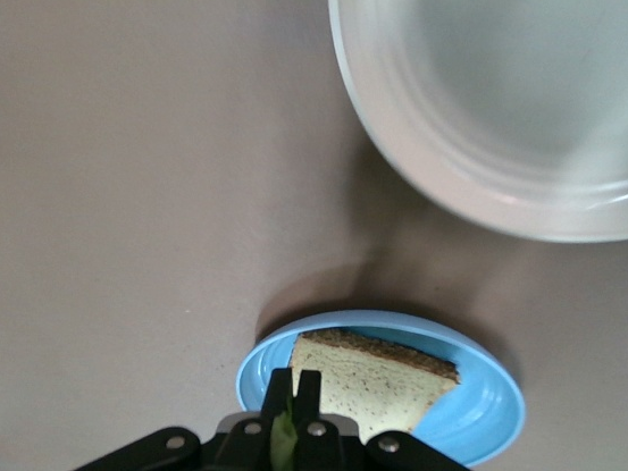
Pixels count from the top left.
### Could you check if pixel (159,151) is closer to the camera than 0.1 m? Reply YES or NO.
NO

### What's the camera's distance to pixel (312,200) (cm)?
23.1 cm

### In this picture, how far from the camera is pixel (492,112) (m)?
0.177 m

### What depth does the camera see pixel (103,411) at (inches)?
17.3 in

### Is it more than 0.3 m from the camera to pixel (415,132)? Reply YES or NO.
NO

